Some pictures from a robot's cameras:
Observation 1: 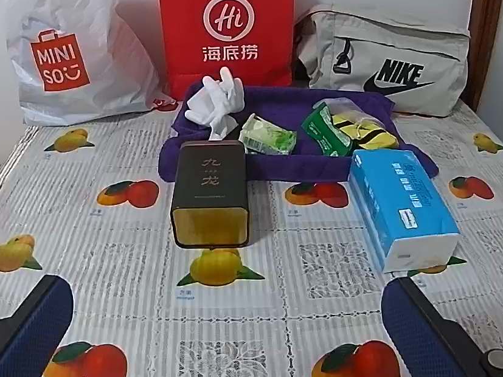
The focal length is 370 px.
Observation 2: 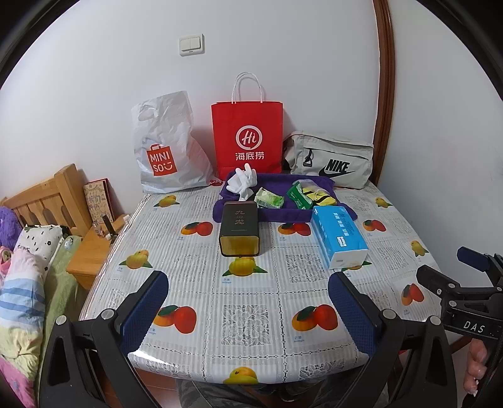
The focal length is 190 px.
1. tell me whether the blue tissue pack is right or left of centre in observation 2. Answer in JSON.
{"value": "right"}
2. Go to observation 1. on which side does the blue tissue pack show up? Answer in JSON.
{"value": "right"}
